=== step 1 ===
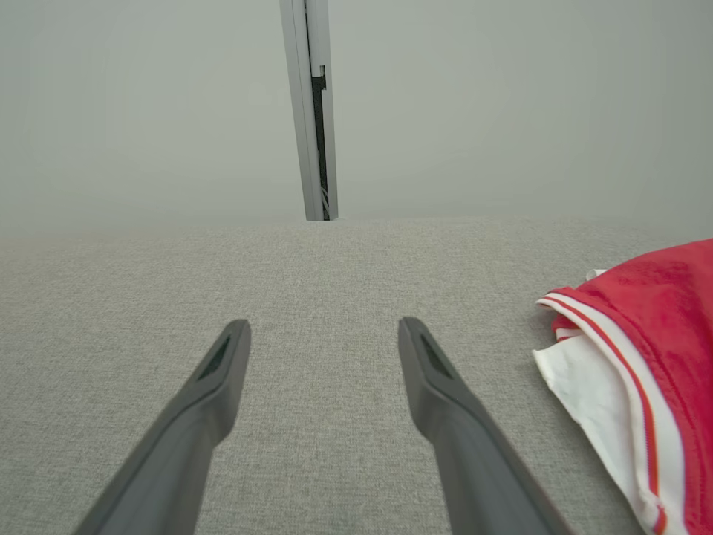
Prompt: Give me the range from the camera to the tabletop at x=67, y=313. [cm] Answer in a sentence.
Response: That's 26.8 cm.

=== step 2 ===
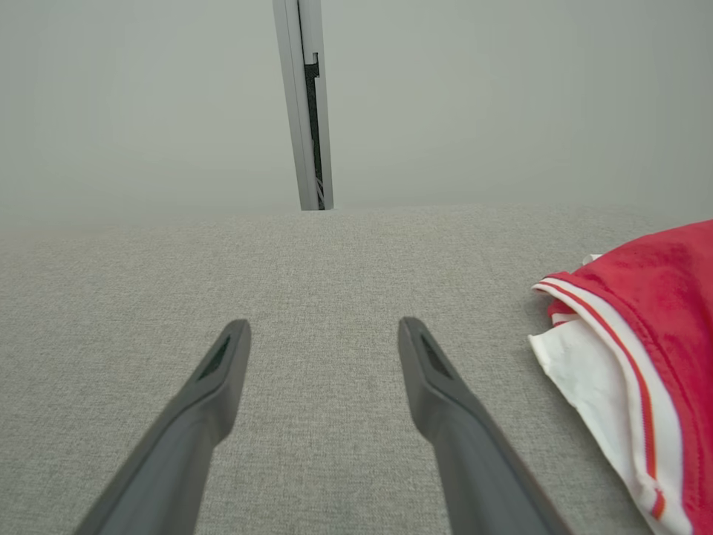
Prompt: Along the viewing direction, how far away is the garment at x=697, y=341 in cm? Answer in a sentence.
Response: It's about 17.0 cm away.

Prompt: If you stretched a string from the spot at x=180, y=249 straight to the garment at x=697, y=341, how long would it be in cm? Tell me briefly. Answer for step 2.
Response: Looks like 36.3 cm.

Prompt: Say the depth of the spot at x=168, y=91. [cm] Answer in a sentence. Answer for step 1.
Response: The spot at x=168, y=91 sits about 61.8 cm away.

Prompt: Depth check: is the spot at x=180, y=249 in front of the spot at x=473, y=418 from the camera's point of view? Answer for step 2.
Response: No

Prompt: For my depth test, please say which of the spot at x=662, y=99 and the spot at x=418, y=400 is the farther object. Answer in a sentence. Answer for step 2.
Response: I think the spot at x=662, y=99.

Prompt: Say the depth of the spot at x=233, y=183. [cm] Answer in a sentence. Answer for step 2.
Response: The camera is 69.7 cm from the spot at x=233, y=183.

